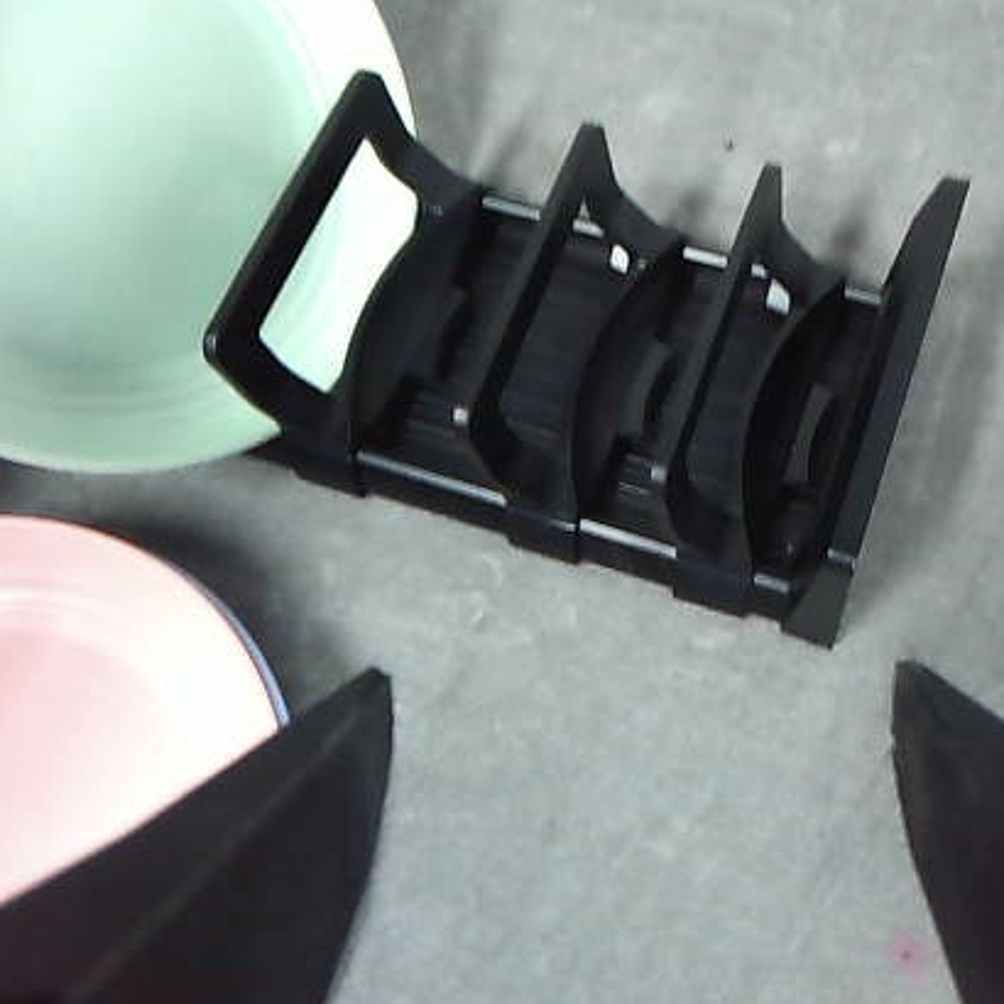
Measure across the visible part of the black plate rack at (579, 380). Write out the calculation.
Physical span: about 18.3 cm
Opposite edges: (266, 227), (898, 414)
Span in pixels = sqrt((898 - 266)^2 + (414 - 227)^2) = 659 px
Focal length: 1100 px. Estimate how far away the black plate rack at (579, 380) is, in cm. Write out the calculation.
Distance from the camera = focal length * physical span / span in pixels = 1100 * 18.3 / 659 = 30.5 cm
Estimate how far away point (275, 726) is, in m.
0.315
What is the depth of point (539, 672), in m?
0.338
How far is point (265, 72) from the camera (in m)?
0.369
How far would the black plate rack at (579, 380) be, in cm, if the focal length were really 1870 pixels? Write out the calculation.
Distance from the camera = focal length * physical span / span in pixels = 1870 * 18.3 / 659 = 51.9 cm
